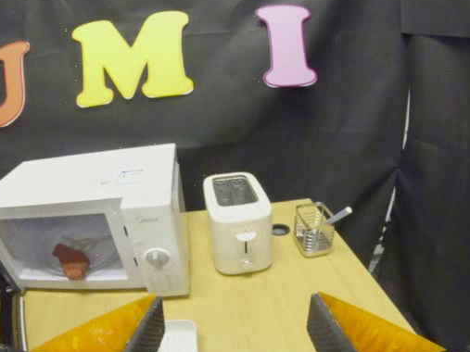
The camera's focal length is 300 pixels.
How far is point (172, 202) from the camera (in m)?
0.479
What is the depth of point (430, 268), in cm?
88.7
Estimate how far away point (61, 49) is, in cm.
70.8
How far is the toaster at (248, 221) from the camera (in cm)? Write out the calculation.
Actual size: about 12.1 cm
Opposite edges: (210, 227), (271, 218)
Size in the image = sqrt((271 - 210)^2 + (227 - 218)^2) = 62 px
Depth = focal length * actual size / size in the image = 300 * 12.1 / 62 = 58.5 cm
